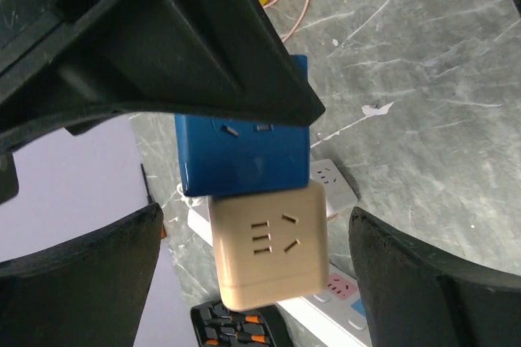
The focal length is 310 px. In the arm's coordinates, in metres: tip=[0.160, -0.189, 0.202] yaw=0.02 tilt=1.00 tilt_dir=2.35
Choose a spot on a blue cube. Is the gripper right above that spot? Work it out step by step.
Blue cube: pixel (242, 157)
Going straight down, the gripper lands at: (255, 212)
Gap right in the image ≈ 0.002 m
Gap up in the image ≈ 0.028 m
Image right, in the arm's axes = (cos(yaw), sin(yaw)) = (cos(0.02), sin(0.02)) = (1.000, 0.020)
Image up, in the arm's axes = (-sin(yaw), cos(yaw)) = (-0.020, 1.000)
Move = gap right × image right + gap up × image up = 0.002 × (1.000, 0.020) + 0.028 × (-0.020, 1.000) = (0.001, 0.028) m
New position = tip + move = (0.160, -0.189) + (0.001, 0.028) = (0.161, -0.161) m
Distance to move = √(0.001² + 0.028²) = 0.028 m
Lined up (within 0.02 m)? 0.028 ≥ 0.02, so no
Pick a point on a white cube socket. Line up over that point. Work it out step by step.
White cube socket: pixel (340, 196)
Going straight down, the gripper lands at: (255, 212)
Gap right in the image ≈ -0.062 m (as if seen from straight overhead; perspective puts the point's pixel right of the landing spot)
Gap up in the image ≈ -0.040 m (as if seen from straight overhead; perspective puts the point's pixel above the landing spot)
Image right, in the arm's axes = (cos(yaw), sin(yaw)) = (cos(0.02), sin(0.02)) = (1.000, 0.020)
Image up, in the arm's axes = (-sin(yaw), cos(yaw)) = (-0.020, 1.000)
Move = gap right × image right + gap up × image up = -0.062 × (1.000, 0.020) + (-0.040) × (-0.020, 1.000) = (-0.061, -0.041) m
New position = tip + move = (0.160, -0.189) + (-0.061, -0.041) = (0.099, -0.230) m
Distance to move = √((-0.061)² + (-0.041)²) = 0.073 m
Lined up before the move (within 0.02 m)? 0.073 ≥ 0.02, so no
